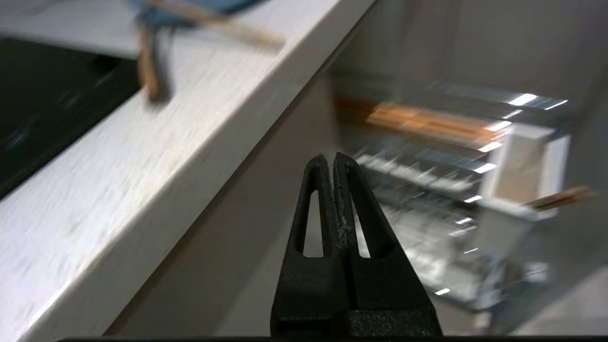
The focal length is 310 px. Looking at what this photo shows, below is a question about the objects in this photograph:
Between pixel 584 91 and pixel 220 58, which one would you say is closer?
pixel 220 58

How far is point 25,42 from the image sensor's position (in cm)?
34.6

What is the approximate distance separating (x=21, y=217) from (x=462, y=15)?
664mm

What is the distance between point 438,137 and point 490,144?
0.078 meters

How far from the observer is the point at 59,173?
0.195 meters

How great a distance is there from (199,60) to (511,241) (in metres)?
0.485

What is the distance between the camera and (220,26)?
0.908 feet

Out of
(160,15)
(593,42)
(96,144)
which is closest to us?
(96,144)

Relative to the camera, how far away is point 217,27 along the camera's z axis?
0.927ft

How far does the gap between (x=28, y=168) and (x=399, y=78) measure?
0.606 meters

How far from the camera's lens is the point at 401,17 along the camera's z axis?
0.527 metres

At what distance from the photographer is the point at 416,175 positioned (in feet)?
1.845

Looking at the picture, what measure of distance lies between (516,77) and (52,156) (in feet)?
2.354

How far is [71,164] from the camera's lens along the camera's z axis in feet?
0.651

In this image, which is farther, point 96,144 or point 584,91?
point 584,91

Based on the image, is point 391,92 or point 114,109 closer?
point 114,109

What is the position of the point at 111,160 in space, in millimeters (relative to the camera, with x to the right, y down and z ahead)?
(-120, -10, 193)

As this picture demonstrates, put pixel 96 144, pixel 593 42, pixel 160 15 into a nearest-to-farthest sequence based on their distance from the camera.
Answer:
pixel 96 144 < pixel 160 15 < pixel 593 42

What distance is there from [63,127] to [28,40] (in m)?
0.225

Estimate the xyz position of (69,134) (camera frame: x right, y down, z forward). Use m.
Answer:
(-0.162, -0.029, 0.214)

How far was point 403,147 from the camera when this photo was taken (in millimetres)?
581

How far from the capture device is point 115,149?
19.9cm

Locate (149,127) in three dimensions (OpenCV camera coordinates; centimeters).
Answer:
(-10.2, -3.3, 20.7)
